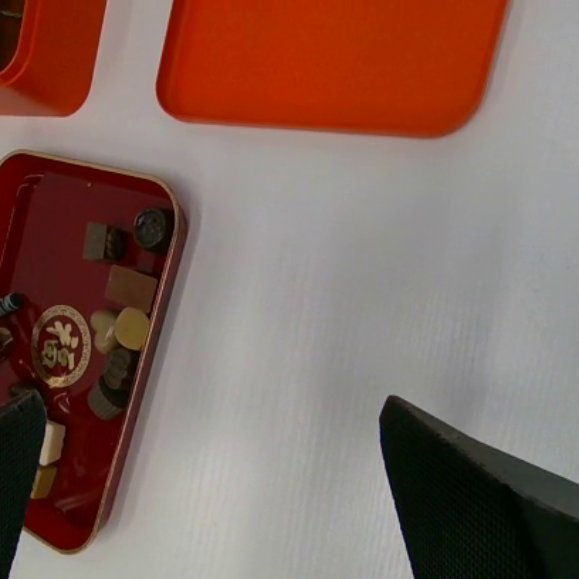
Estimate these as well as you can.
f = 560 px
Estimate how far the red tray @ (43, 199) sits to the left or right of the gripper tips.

left by 12 centimeters

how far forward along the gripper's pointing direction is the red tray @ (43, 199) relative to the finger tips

24 centimeters

